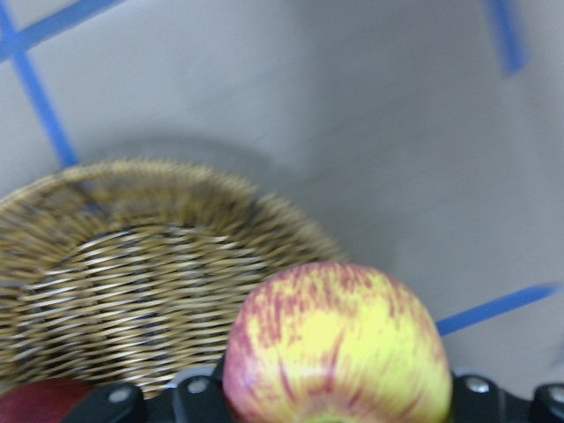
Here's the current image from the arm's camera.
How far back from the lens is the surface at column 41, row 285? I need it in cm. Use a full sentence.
The z-distance from the camera to the surface at column 41, row 285 is 22.7 centimetres.
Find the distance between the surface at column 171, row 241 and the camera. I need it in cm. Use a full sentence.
The image puts the surface at column 171, row 241 at a depth of 22.6 centimetres.
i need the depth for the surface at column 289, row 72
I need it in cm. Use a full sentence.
The surface at column 289, row 72 sits 22.5 centimetres from the camera.
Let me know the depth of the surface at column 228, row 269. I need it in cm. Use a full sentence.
The image puts the surface at column 228, row 269 at a depth of 22.8 centimetres.
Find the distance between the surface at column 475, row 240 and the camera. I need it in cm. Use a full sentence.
Relative to the camera, the surface at column 475, row 240 sits at a depth of 23.9 centimetres.
